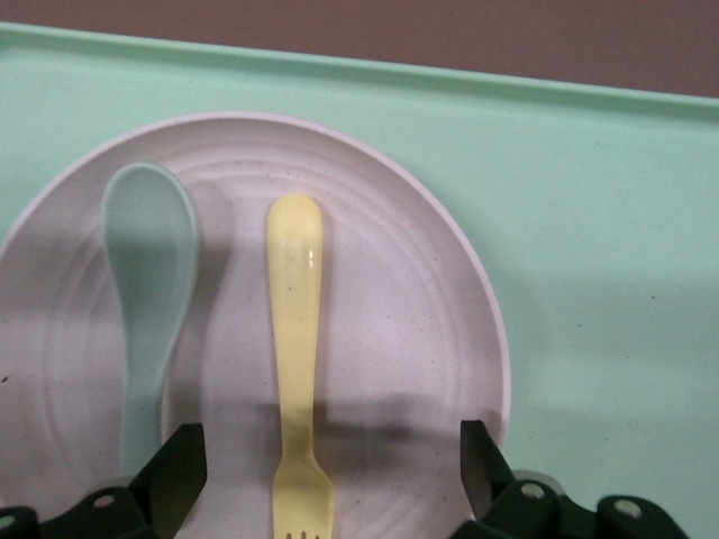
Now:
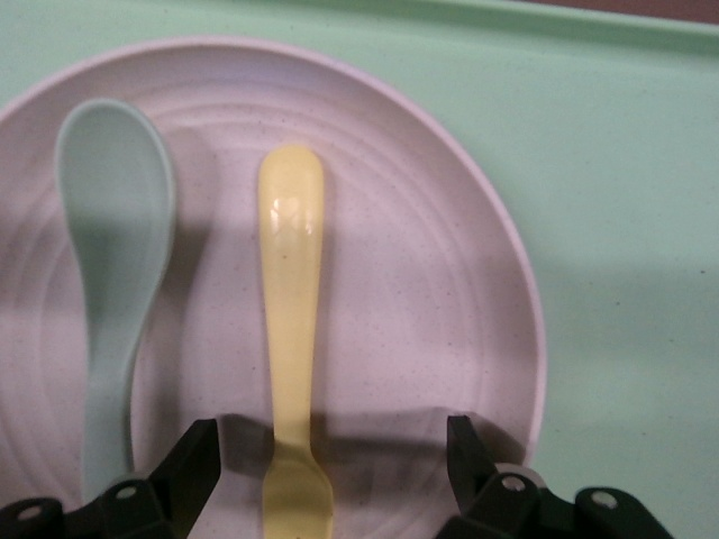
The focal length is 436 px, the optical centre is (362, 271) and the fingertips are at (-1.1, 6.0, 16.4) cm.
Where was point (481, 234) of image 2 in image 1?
[455, 267]
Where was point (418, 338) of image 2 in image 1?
[405, 357]
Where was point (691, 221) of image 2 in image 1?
[640, 252]
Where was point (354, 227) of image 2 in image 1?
[349, 261]
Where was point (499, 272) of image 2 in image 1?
[471, 300]
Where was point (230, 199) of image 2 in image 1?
[244, 239]
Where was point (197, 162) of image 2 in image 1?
[216, 208]
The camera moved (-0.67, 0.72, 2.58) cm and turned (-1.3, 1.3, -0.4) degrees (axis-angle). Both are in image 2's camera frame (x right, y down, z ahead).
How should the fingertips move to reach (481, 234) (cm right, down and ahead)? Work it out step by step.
Match in image 1: (455, 267)
Lens distortion: small
With the camera's turn undone = (455, 267) rotated by (1.3, -1.3, 0.4) degrees = (445, 258)
Parallax in x = 445 - 481 = -36 px
Pixels from centre = 445 - 362 = 83 px
Depth = (focal length * move right - pixels from centre * move ahead) / parallax = (436 * (-0.67) - 83 * 2.58) / (-36) = (-292.12 - 214.14) / (-36) = -506.26 / (-36) = 14.1 cm
Right of the camera = (x - centre x) * depth / focal length = (481 - 362) * 14.1 / 436 = 3.8 cm
Down from the camera = (y - centre y) * depth / focal length = (234 - 271) * 14.1 / 436 = -1.2 cm
From the fingertips = (right, down, depth) - fingertips = (3.8, -1.2, 14.1) - (-1.1, 6.0, 16.4) = (4.9, -7.2, -2.3) cm
If I closed now, would that point be between the fingertips? no
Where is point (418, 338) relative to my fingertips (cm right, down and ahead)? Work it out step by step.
Match in image 1: (405, 357)
Lens distortion: small
With the camera's turn undone = (405, 357) rotated by (1.3, -1.3, 0.4) degrees = (394, 347)
Parallax in x = 394 - 418 = -24 px
Pixels from centre = 394 - 362 = 32 px
Depth = (focal length * move right - pixels from centre * move ahead) / parallax = (436 * (-0.67) - 32 * 2.58) / (-24) = (-292.12 - 82.56) / (-24) = -374.68 / (-24) = 15.6 cm
Right of the camera = (x - centre x) * depth / focal length = (418 - 362) * 15.6 / 436 = 2.0 cm
Down from the camera = (y - centre y) * depth / focal length = (338 - 271) * 15.6 / 436 = 2.4 cm
From the fingertips = (right, down, depth) - fingertips = (2.0, 2.4, 15.6) - (-1.1, 6.0, 16.4) = (3.1, -3.6, -0.8) cm
If I closed now, would that point be between the fingertips? no
